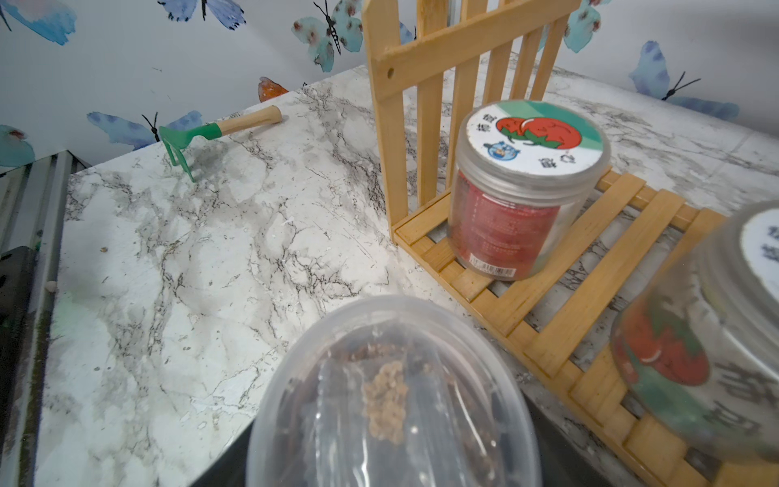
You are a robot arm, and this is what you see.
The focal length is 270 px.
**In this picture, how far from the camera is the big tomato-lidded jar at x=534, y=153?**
0.149 m.

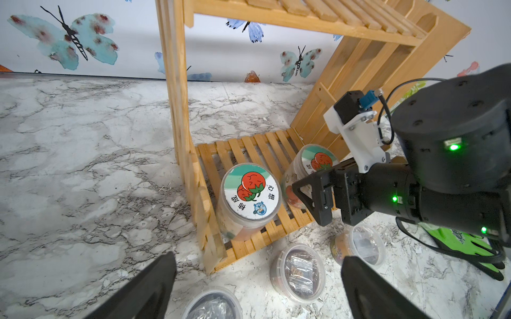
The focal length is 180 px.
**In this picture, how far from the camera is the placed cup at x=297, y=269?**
0.247 m.

